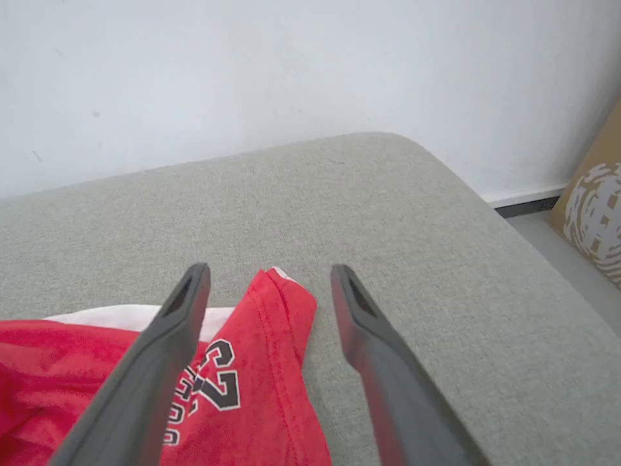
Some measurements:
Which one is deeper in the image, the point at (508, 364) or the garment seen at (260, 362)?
The point at (508, 364) is farther.

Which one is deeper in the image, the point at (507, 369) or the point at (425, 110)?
The point at (425, 110) is farther.

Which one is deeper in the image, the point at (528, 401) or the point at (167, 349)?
The point at (528, 401) is farther.

